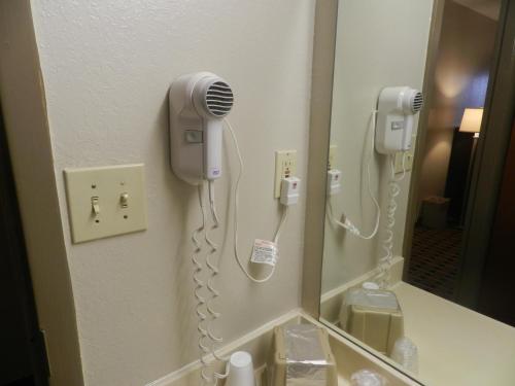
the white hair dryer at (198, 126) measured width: 0.087 metres
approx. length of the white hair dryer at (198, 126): 0.185 metres
